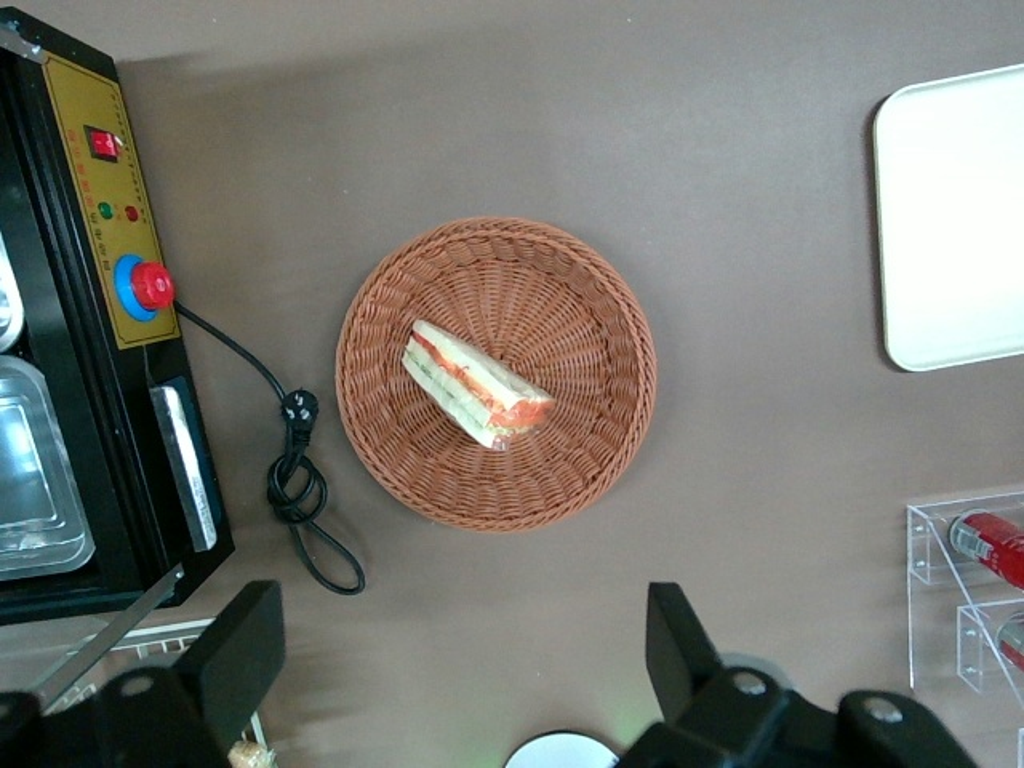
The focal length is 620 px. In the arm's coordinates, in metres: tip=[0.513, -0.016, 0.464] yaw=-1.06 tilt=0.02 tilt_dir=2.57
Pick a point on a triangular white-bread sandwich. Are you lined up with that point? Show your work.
Triangular white-bread sandwich: pixel (488, 400)
Where the gripper would land: (508, 378)
Offset right in the image ≈ -0.015 m
Offset up in the image ≈ -0.015 m
Image right, in the arm's axes = (cos(yaw), sin(yaw)) = (cos(-1.06), sin(-1.06)) = (0.489, -0.872)
Image up, in the arm's axes = (-sin(yaw), cos(yaw)) = (0.872, 0.489)
Move = offset right * image right + offset up * image up = -0.015 * (0.489, -0.872) + (-0.015) * (0.872, 0.489) = (-0.020, 0.006) m
New position = tip + move = (0.513, -0.016) + (-0.020, 0.006) = (0.493, -0.010) m
Length of the move = sqrt((-0.020)^2 + 0.006^2) = 0.021 m
Lined up (within 0.02 m)? 0.021 >= 0.02, so no
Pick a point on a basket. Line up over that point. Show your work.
Basket: pixel (514, 287)
Where the gripper would land: (508, 378)
Offset right in the image ≈ 0.004 m
Offset up in the image ≈ 0.075 m
Image right, in the arm's axes = (cos(yaw), sin(yaw)) = (cos(-1.06), sin(-1.06)) = (0.489, -0.872)
Image up, in the arm's axes = (-sin(yaw), cos(yaw)) = (0.872, 0.489)
Move = offset right * image right + offset up * image up = 0.004 * (0.489, -0.872) + 0.075 * (0.872, 0.489) = (0.067, 0.033) m
New position = tip + move = (0.513, -0.016) + (0.067, 0.033) = (0.580, 0.017) m
Length of the move = sqrt(0.067^2 + 0.033^2) = 0.075 m
Lined up before moving (within 0.02 m)? 0.075 >= 0.02, so no
